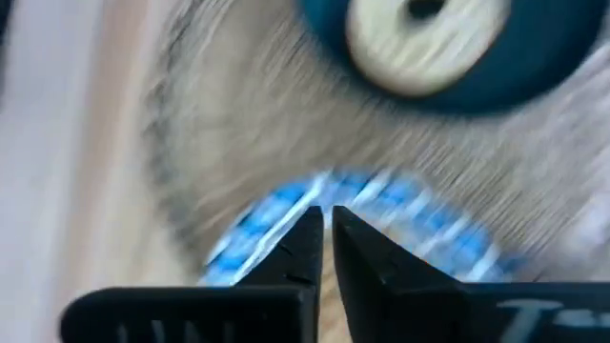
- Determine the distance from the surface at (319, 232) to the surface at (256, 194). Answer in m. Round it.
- 0.14 m
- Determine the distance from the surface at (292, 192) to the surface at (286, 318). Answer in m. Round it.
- 0.14 m
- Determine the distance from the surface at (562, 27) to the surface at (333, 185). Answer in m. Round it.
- 0.18 m
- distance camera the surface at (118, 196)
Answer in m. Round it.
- 0.23 m
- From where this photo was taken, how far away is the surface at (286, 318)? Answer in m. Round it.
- 0.03 m
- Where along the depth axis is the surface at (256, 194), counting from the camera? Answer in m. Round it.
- 0.22 m
